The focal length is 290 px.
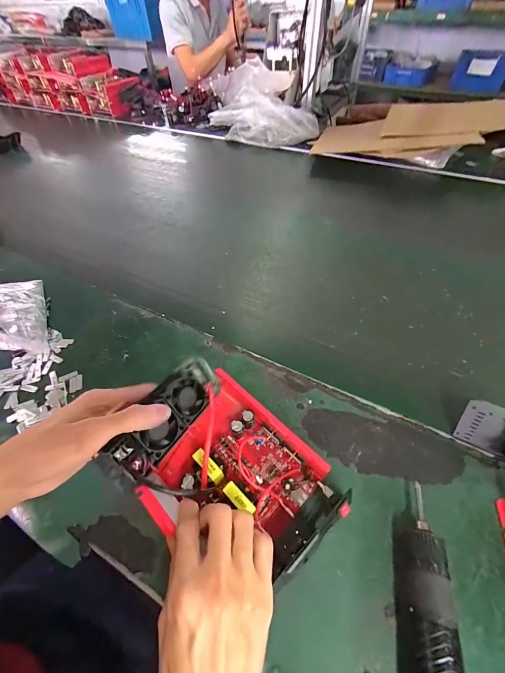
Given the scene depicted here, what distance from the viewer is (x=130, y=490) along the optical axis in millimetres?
321

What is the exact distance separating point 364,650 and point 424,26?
104.03 inches

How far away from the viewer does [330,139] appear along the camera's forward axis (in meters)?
0.931

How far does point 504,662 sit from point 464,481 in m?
0.136

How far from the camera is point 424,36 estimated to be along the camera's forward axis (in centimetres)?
169.4

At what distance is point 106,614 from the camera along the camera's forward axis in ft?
1.271

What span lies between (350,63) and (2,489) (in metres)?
1.923

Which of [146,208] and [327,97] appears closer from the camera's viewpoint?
[146,208]

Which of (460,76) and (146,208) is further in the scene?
(460,76)

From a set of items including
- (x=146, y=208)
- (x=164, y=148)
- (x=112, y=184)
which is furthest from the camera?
(x=164, y=148)

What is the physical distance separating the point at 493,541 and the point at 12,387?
0.604 metres

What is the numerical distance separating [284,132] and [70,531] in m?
1.164

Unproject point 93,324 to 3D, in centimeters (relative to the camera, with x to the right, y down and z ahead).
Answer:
(-26.9, -2.1, 48.7)

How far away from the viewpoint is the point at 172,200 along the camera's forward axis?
784mm

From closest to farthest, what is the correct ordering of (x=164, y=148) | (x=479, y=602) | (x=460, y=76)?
1. (x=479, y=602)
2. (x=164, y=148)
3. (x=460, y=76)

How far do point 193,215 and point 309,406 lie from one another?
554 millimetres

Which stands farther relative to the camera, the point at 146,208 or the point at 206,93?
the point at 206,93

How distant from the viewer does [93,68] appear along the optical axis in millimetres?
1257

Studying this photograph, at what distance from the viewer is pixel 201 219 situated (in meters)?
0.701

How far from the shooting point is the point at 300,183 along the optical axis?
2.791 ft

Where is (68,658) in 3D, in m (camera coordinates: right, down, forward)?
(-0.223, 0.390, 0.347)

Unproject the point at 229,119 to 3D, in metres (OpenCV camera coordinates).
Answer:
(-0.084, -0.805, 1.065)

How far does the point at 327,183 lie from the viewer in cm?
83.5
